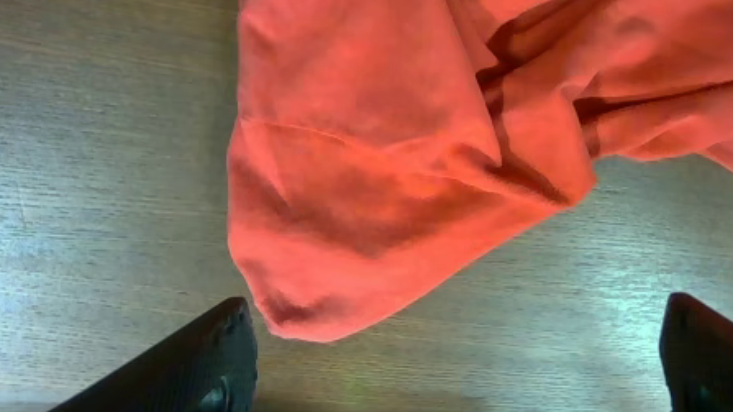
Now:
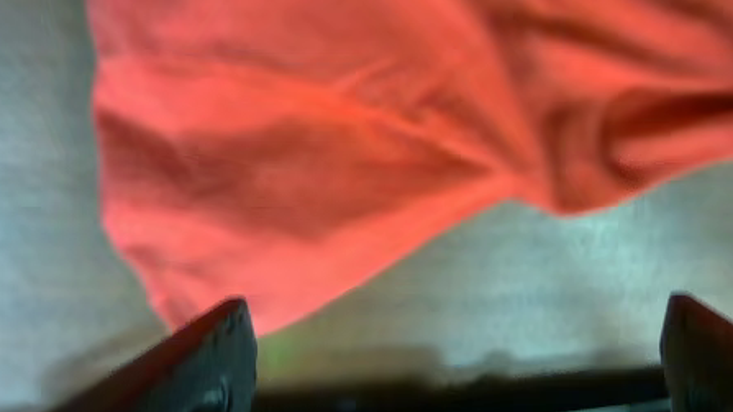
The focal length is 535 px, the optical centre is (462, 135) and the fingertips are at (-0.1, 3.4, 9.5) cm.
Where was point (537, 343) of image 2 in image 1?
[570, 407]
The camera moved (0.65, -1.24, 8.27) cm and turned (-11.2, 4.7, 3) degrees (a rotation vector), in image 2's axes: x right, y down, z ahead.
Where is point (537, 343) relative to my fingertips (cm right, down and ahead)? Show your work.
Match in image 1: (570, 407)
Lens distortion: small
Without the rotation = (570, 407) rotated by (11.2, -4.7, -3) degrees = (529, 279)
Shift in y = 279 - 343 = -64 px
Pixels from centre = 279 - 135 = 144 px
Depth = (focal length * move down - pixels from centre * move ahead) / shift = (535 * (-1.24) - 144 * 8.27) / (-64) = (-663.4 - 1190.88) / (-64) = -1854.28 / (-64) = 29.0 cm
Right of the camera = (x - centre x) * depth / focal length = (537 - 462) * 29.0 / 535 = 4.1 cm
Down from the camera = (y - centre y) * depth / focal length = (343 - 135) * 29.0 / 535 = 11.3 cm
Offset = (right, down, depth) - fingertips = (4.1, 11.3, 29.0) - (-0.1, 3.4, 9.5) = (4.2, 7.9, 19.5) cm
Is that point where the fingertips would close? no
